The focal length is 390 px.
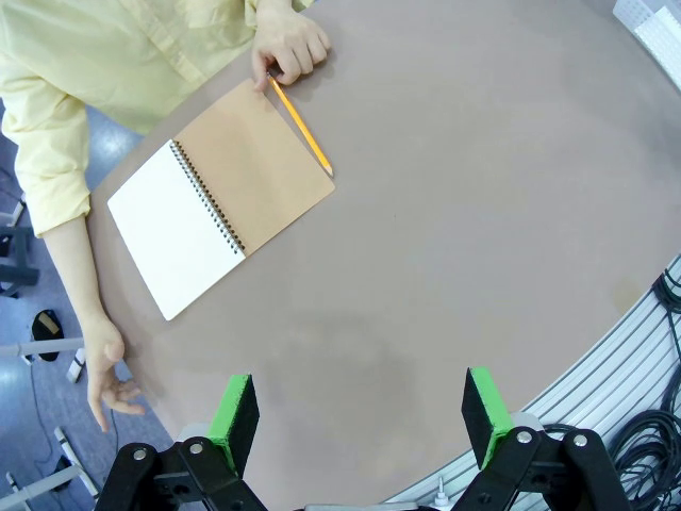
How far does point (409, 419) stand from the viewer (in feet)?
1.381

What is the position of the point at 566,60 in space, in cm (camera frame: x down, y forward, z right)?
(-27.4, 41.1, 31.0)

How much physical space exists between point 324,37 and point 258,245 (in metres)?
0.280

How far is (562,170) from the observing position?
40.7 cm

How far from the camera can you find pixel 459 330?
1.372ft

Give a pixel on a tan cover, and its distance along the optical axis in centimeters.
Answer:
(261, 169), 46.7 centimeters

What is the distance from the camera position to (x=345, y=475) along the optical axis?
429 mm

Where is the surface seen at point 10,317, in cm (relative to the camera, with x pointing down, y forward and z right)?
(32.1, 158.4, -186.3)

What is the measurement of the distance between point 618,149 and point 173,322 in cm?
63.2

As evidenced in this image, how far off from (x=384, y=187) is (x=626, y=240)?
0.316 meters

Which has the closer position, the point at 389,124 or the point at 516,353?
the point at 516,353

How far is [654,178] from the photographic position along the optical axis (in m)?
0.383

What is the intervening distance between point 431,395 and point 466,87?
376 mm

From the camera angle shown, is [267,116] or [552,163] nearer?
[552,163]

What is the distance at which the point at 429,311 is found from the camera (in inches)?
16.74

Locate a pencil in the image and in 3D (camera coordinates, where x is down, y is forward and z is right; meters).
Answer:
(301, 127), at (-0.163, 0.450, -0.046)

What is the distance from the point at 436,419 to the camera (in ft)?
1.363

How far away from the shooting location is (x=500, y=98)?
425 mm

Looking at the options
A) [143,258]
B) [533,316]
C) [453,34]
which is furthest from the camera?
[143,258]
